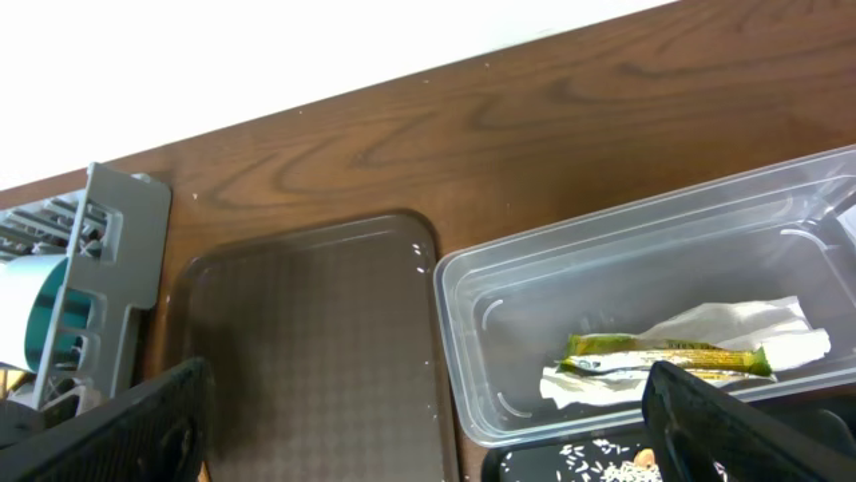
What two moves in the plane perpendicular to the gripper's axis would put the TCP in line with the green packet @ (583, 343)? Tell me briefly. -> It's 4.9 inches right and 5.7 inches down.
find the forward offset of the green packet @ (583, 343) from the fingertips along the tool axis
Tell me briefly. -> Approx. 8.1 inches.
